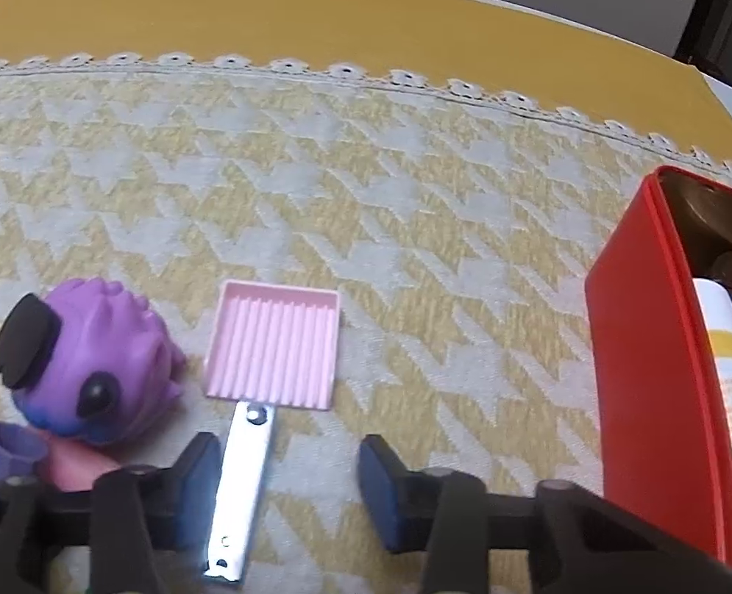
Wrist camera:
What's the camera depth reading for the red tin located at x=650, y=378? (Unit: m) ~0.160 meters
What depth does the camera see the tray located at x=277, y=342 at? (Unit: m) ~0.186 meters
Depth of the toy located at x=90, y=369 from the viewer? (Unit: m) ~0.126 meters
What's the depth of the silver nail clipper located at x=242, y=494 in this frame? (Unit: m) ~0.151 meters
What's the range from the camera to the surface at x=79, y=190? (Unit: m) ~0.225 meters
Tell me the distance from the camera to the surface at x=134, y=486. (Unit: m) ~0.084 meters
What's the depth of the surface at x=646, y=295 in this frame? (Unit: m) ~0.173 meters
What is the distance between the camera and the surface at x=311, y=143? (Unit: m) ~0.261 meters
